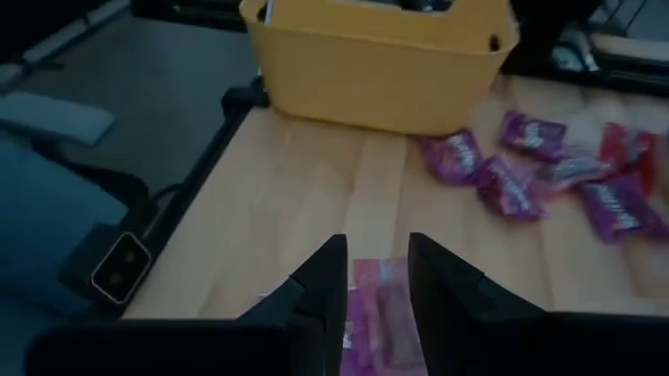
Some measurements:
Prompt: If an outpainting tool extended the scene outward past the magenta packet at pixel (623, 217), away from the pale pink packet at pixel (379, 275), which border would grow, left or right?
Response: right

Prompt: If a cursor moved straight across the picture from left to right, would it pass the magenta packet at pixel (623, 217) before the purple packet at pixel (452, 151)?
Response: no

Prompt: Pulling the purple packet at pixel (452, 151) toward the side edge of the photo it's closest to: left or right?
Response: right

